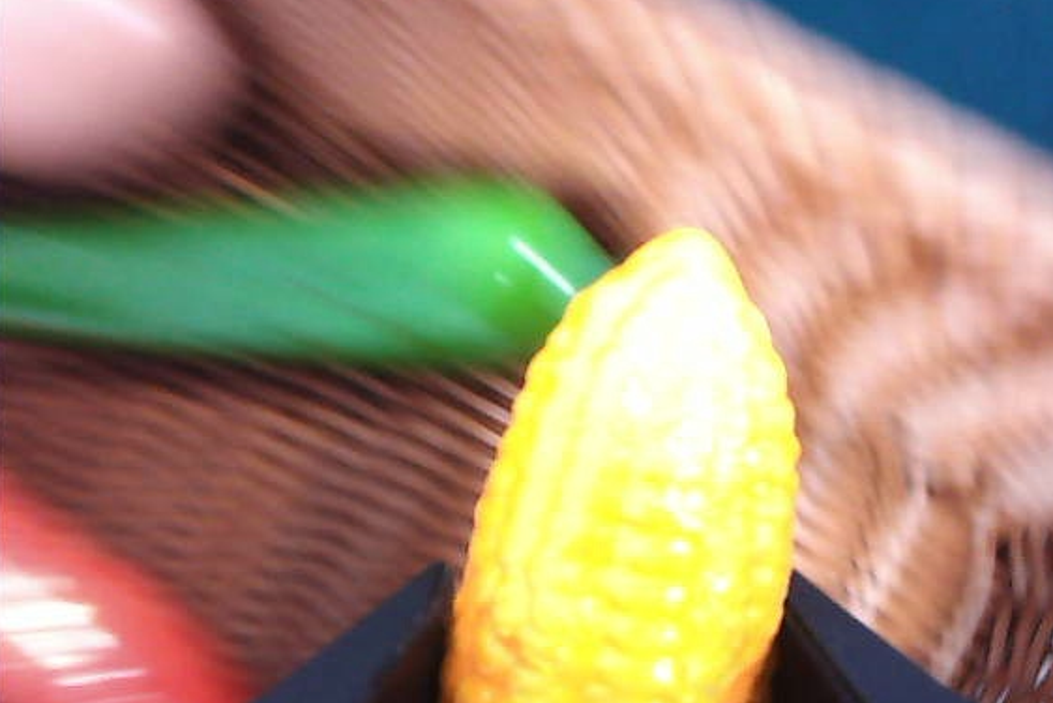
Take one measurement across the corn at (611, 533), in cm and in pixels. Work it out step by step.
Real span ≈ 3.7 cm
Opposite edges: (476, 516), (790, 557)
Apparent span = √((790 − 476)² + (557 − 516)²) = 317 px
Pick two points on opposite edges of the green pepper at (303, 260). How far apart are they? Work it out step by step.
Real span ≈ 3.1 cm
Opposite edges: (303, 192), (303, 360)
Apparent span = 360 − 192 = 168 px
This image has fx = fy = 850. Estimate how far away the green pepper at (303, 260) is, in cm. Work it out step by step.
Distance from the camera = focal length × real span ÷ apparent span = 850 × 3.1 ÷ 168 = 15.7 cm
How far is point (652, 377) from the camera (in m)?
0.091
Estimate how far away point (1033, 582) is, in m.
0.171
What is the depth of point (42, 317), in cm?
16.3
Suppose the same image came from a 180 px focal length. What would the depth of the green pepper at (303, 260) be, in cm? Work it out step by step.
Distance from the camera = focal length × real span ÷ apparent span = 180 × 3.1 ÷ 168 = 3.3 cm
